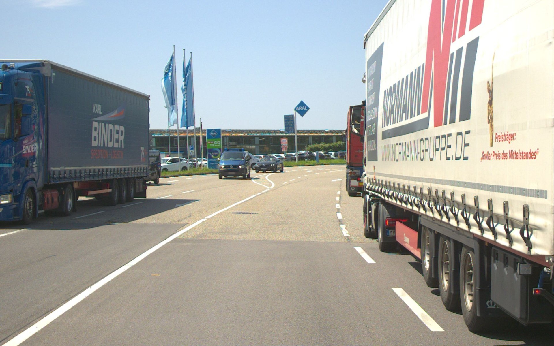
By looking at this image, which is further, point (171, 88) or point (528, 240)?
point (171, 88)

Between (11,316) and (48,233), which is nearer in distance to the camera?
(11,316)

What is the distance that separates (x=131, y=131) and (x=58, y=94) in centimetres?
874

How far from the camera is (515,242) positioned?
6.82 meters

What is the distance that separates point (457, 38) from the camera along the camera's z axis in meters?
9.17

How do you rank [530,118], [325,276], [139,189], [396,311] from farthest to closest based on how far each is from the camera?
1. [139,189]
2. [325,276]
3. [396,311]
4. [530,118]

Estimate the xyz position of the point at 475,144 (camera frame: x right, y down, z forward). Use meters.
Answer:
(1.63, -0.20, 8.07)

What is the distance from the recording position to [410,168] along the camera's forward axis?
12.8m

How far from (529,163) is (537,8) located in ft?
3.21

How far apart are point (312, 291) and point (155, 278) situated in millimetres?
2376

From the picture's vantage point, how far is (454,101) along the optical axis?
9.07 meters

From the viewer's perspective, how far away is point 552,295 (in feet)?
17.4

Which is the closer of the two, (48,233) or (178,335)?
(178,335)

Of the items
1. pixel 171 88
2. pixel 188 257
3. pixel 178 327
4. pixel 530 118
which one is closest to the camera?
pixel 530 118

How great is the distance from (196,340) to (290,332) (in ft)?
3.15

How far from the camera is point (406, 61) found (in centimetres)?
1319

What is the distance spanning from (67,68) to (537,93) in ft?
68.0

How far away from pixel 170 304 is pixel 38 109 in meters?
13.2

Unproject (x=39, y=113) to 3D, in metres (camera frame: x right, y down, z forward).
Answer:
(-5.42, -1.29, 22.77)

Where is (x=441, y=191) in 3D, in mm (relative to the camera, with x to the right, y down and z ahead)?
(1722, 232, 10250)

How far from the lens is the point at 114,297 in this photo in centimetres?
1127

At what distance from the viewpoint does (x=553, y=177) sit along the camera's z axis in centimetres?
558

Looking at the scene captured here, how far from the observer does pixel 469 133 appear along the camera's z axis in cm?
848
